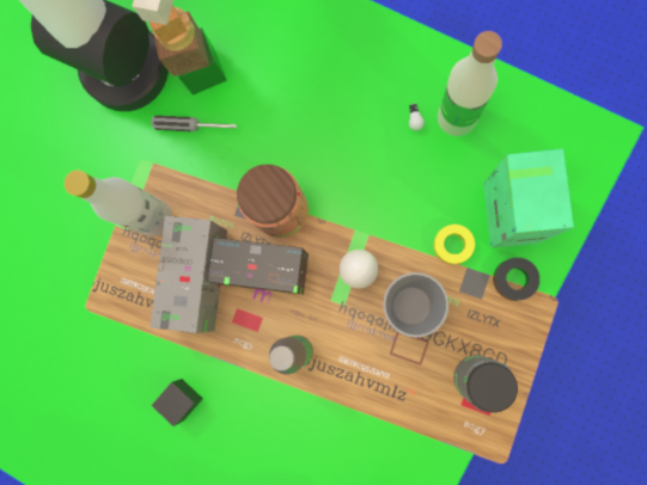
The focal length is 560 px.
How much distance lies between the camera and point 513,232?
0.694 metres

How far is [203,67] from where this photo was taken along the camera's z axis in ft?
2.741

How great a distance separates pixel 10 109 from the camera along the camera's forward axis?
931 millimetres

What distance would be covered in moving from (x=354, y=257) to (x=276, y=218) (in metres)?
0.131

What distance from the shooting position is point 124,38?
783mm

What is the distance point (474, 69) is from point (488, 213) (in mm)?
232

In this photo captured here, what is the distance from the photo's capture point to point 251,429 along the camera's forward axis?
828mm

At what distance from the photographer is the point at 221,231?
2.757 ft

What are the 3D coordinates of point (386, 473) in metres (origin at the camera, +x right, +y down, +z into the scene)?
(0.092, 0.337, 0.802)

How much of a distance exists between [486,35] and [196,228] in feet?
1.449

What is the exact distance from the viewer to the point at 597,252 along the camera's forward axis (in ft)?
4.609

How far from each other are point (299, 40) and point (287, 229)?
318mm

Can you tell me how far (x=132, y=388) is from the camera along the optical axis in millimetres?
852

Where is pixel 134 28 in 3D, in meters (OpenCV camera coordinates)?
(-0.263, -0.298, 0.793)

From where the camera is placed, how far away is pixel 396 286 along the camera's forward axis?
0.777 meters

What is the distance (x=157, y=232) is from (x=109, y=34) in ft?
0.929

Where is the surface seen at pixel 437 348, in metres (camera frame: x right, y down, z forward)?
(0.167, 0.156, 0.819)
